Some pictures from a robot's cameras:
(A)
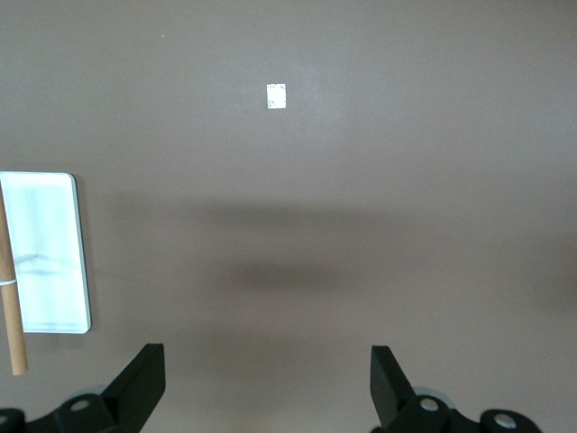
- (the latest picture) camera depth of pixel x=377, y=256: 501 mm
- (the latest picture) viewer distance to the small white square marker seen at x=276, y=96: 455 mm
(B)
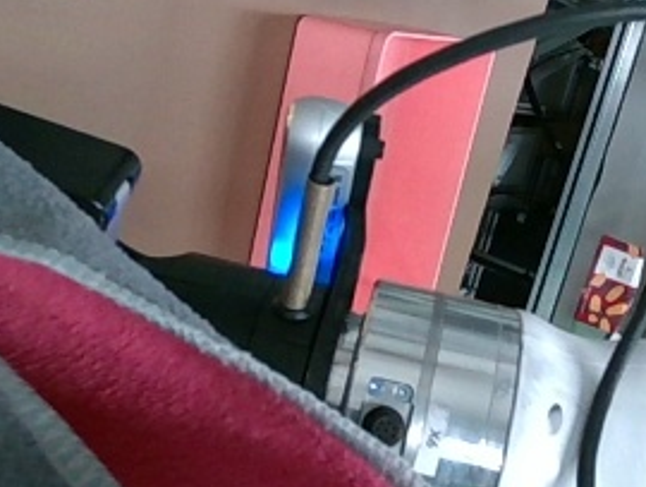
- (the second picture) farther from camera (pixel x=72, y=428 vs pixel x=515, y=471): pixel x=515, y=471
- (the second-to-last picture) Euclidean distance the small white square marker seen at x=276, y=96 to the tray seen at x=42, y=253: 400 mm
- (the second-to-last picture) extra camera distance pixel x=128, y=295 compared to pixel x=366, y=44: 77 mm
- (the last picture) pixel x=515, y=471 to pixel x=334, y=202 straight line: 104 mm
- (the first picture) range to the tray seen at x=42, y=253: 498 mm
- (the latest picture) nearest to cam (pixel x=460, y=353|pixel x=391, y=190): pixel x=460, y=353
